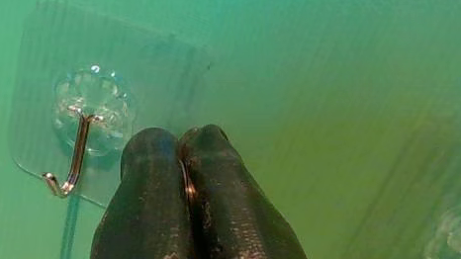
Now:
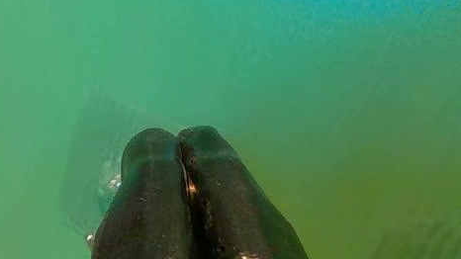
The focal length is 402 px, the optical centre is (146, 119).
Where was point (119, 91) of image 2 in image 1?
out of view
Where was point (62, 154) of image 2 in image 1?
[8, 83]
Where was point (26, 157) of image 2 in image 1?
out of view
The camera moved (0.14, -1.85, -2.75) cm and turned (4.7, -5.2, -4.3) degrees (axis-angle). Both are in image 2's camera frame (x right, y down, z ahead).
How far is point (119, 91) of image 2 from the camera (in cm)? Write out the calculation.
Match in image 1: out of view, so can't triangulate
Depth ≈ 14.9 cm
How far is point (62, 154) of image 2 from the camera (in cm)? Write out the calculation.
Match in image 1: (8, 83)
Lens distortion: small
With the camera's turn undone = (8, 83) rotated by (-4.7, 5.2, 4.3) degrees = (50, 108)
Disparity in y = 108 − 154 = -46 px
Pixels from centre = 108 − 119 = -11 px
Depth = (focal length × move down − pixels from centre × move ahead) / disparity = (402 × (-1.85) − (-11) × (-2.75)) / (-46) = (-743.7 − 30.25) / (-46) = -773.95 / (-46) = 16.8 cm
